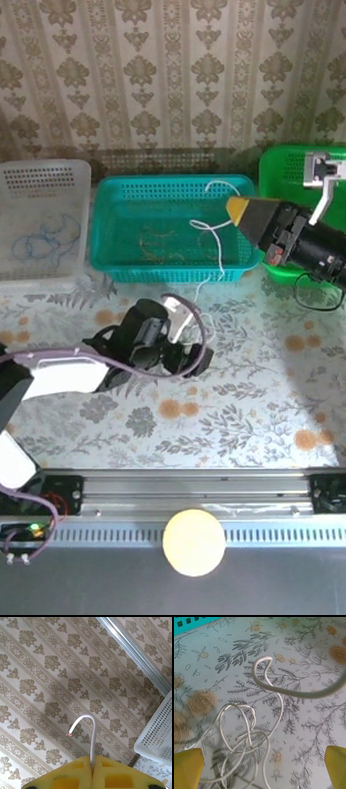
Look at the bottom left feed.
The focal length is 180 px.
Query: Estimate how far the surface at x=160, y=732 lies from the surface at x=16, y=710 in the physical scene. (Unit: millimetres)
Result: 591 millimeters
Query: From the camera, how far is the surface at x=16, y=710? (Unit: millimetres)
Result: 705 millimeters
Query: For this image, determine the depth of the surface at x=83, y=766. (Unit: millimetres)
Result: 80 millimeters
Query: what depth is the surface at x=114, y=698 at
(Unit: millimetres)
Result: 845 millimeters
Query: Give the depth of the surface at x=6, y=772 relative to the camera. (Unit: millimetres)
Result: 696 millimeters
